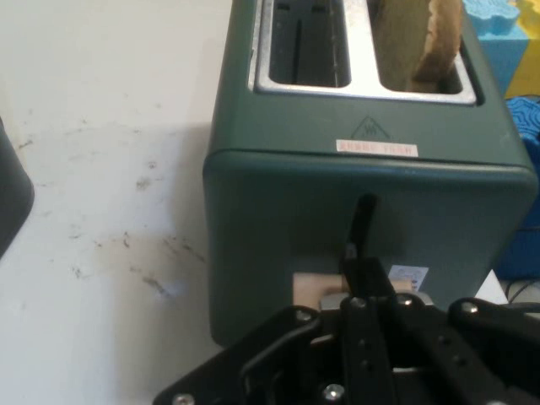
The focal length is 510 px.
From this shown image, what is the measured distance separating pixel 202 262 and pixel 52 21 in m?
0.344

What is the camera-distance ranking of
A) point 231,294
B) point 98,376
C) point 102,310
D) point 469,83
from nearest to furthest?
point 469,83, point 231,294, point 98,376, point 102,310

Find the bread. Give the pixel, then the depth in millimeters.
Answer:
(435, 42), 219 millimeters

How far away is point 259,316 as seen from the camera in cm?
26.0

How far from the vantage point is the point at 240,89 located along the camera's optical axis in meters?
0.208

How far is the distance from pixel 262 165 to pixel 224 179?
1.5 cm

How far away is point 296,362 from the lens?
130mm

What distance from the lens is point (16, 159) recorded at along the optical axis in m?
0.345

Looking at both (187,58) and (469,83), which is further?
(187,58)

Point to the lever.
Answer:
(314,291)

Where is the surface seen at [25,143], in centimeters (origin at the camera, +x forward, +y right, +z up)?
(40.6, -19.3, 4.6)

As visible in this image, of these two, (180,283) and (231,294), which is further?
(180,283)

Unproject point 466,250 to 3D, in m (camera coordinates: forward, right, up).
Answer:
(0.212, 0.081, -0.020)

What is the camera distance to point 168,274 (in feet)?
1.080

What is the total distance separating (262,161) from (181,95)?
29.5 centimetres

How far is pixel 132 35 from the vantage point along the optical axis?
1.697ft

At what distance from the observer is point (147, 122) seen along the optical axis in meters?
0.430

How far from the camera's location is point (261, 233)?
0.210 meters

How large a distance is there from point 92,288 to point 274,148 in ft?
0.622
